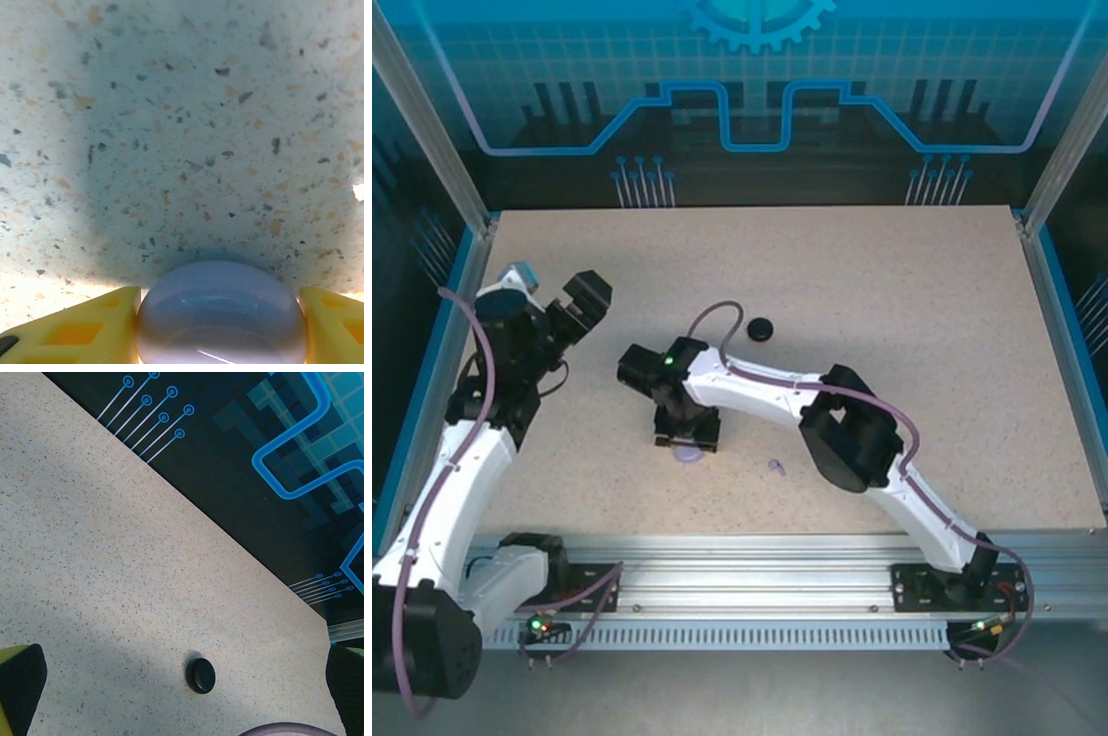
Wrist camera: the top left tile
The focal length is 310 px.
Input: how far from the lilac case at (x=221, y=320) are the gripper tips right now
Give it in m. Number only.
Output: 0.015
